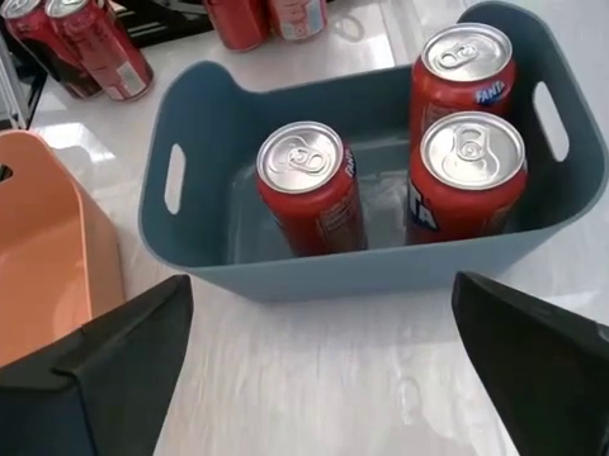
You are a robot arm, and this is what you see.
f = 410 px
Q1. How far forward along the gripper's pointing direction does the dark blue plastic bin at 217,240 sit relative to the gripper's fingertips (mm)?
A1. about 241 millimeters

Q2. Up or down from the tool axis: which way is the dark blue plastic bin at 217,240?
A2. down

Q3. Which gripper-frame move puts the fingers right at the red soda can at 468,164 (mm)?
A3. right: 89 millimeters, up: 10 millimeters and forward: 130 millimeters

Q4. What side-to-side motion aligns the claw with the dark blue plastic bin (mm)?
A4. left: 73 millimeters

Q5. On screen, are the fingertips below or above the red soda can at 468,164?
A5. below

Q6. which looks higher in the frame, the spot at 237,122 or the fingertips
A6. the spot at 237,122

